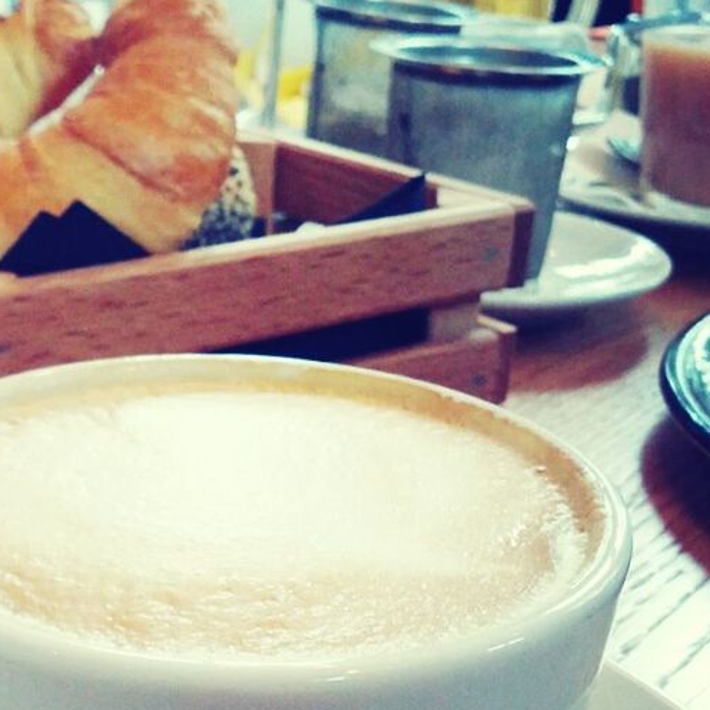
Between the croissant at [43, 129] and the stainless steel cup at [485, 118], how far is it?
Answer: I'd say 17.3cm.
